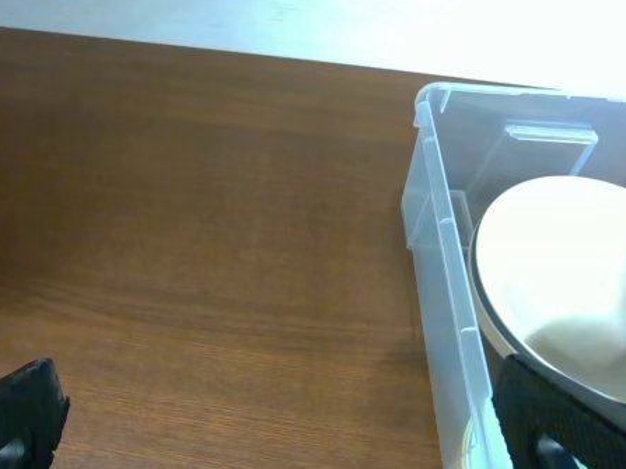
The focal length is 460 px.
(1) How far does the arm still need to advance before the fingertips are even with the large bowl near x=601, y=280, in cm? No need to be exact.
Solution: 28
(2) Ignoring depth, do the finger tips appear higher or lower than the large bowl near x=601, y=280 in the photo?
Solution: lower
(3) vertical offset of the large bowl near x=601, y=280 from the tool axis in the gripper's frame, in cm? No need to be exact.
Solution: down by 16
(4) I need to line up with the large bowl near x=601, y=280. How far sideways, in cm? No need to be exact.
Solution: right by 29
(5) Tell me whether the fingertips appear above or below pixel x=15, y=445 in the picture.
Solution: above
